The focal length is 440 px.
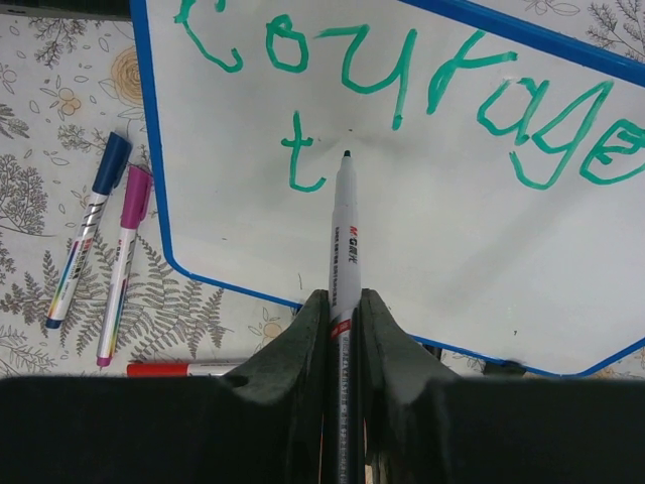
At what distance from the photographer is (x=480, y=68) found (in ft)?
0.498

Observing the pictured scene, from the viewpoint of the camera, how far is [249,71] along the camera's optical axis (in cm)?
17.5

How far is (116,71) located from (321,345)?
0.926 feet

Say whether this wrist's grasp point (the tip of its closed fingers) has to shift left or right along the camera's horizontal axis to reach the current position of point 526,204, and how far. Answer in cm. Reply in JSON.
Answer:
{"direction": "right", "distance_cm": 8.6}

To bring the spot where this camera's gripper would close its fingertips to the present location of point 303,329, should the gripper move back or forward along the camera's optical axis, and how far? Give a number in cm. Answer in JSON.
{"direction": "back", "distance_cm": 4.2}

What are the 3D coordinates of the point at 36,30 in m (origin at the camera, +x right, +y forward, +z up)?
(-0.190, 0.300, 0.140)

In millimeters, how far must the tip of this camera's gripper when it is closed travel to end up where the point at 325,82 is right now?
85

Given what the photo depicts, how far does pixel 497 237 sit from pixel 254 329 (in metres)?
0.186

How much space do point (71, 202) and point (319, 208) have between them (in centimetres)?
19.1

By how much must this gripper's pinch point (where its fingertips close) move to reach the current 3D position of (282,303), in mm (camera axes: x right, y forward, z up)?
(-35, 161, -23)

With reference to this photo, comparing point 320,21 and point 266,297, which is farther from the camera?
point 266,297

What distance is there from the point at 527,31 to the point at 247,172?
0.446 ft

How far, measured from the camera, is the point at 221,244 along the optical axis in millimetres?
270

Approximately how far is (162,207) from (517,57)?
19.7 centimetres

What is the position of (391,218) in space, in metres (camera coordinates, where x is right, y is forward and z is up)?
(0.035, 0.221, 0.012)

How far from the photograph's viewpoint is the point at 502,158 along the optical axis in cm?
17.9

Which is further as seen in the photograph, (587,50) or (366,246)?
(366,246)

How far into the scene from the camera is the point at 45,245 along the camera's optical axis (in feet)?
1.023

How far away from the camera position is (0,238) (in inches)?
12.23

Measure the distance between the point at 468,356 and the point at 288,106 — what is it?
0.237 m

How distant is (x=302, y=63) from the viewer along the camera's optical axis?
167 mm

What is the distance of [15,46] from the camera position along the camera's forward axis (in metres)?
0.300

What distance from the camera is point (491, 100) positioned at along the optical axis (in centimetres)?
16.0

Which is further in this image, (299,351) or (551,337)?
(551,337)

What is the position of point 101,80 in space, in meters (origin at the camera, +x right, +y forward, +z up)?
(-0.150, 0.303, 0.110)

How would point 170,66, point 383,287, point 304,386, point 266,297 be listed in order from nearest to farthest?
point 304,386 < point 170,66 < point 383,287 < point 266,297

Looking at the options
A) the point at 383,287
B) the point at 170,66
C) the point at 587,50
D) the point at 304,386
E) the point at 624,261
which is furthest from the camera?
the point at 383,287
